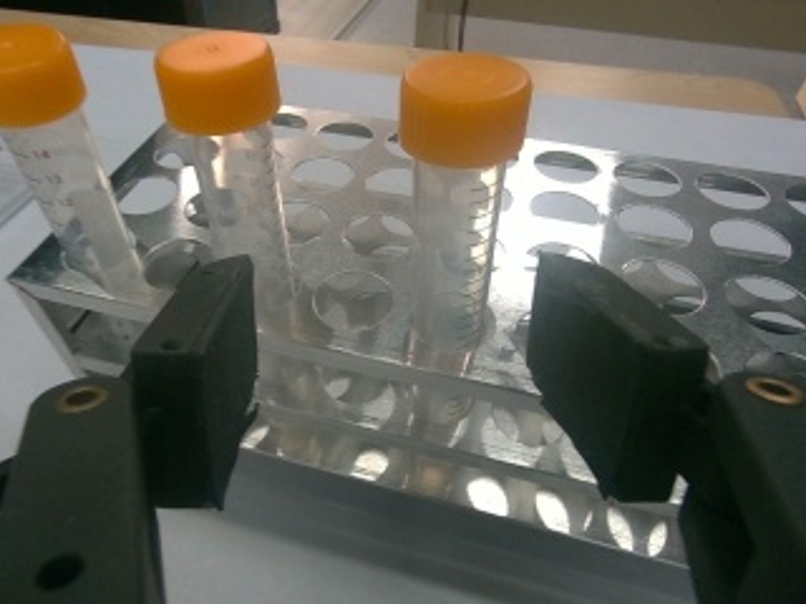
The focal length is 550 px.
gripper aperture needed for the orange screw cap at (x=215, y=71), in metres? 0.019
Depth estimate for the orange screw cap at (x=215, y=71), please. I need it in metres. 0.090
